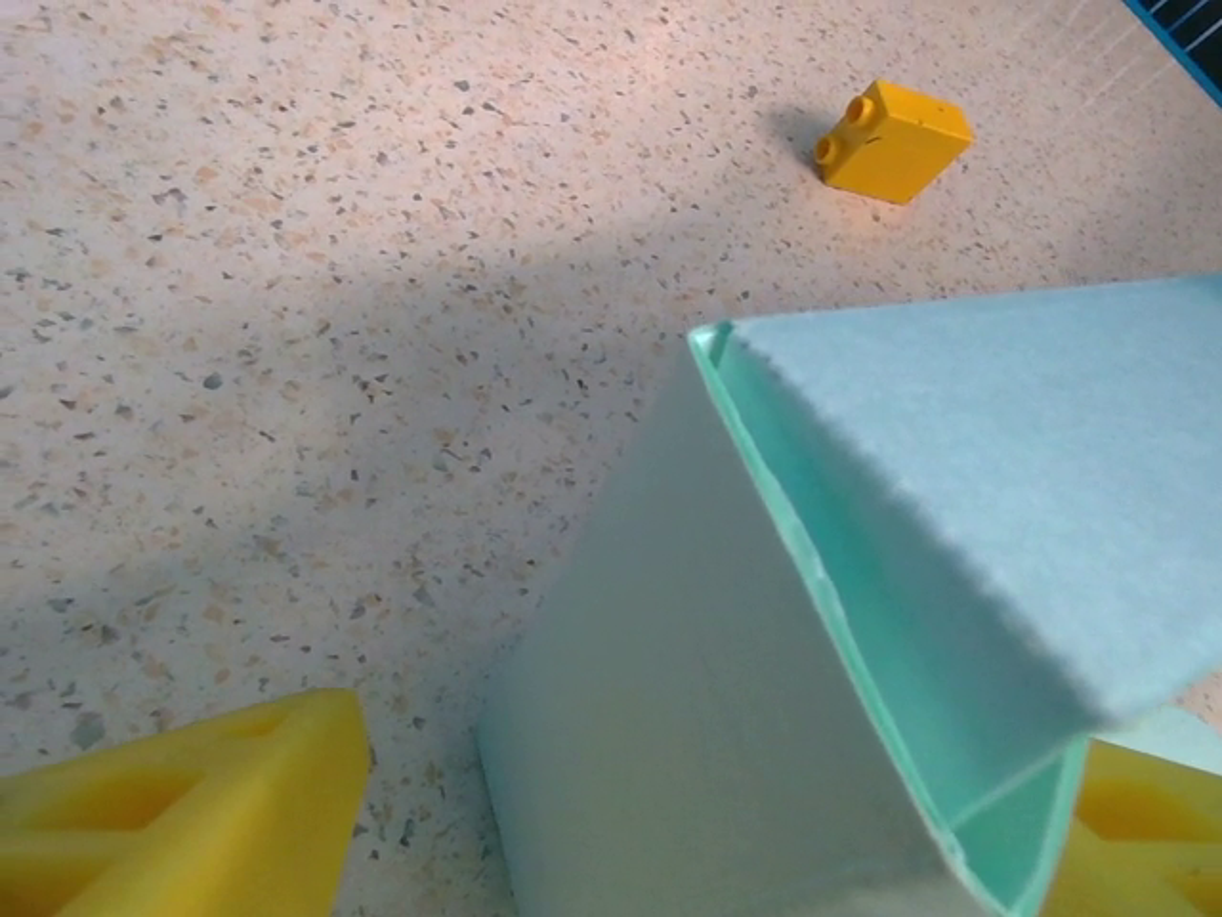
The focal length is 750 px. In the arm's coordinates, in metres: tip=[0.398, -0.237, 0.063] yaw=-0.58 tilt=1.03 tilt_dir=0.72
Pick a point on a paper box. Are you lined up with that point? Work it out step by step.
Paper box: at (764, 726)
Going straight down, the gripper lands at: (621, 730)
Gap right in the image ≈ -0.003 m
Gap up in the image ≈ -0.004 m
Image right, in the arm's axes = (cos(yaw), sin(yaw)) = (cos(-0.58), sin(-0.58)) = (0.836, -0.548)
Image up, in the arm's axes = (-sin(yaw), cos(yaw)) = (0.548, 0.836)
Move = gap right × image right + gap up × image up = -0.003 × (0.836, -0.548) + (-0.004) × (0.548, 0.836) = (-0.005, -0.002) m
Goal = tip + move = (0.398, -0.237) + (-0.005, -0.002) = (0.393, -0.239) m
Length of the move = √((-0.005)² + (-0.002)²) = 0.005 m
Lined up (within 0.02 m)? 0.005 < 0.02, so yes
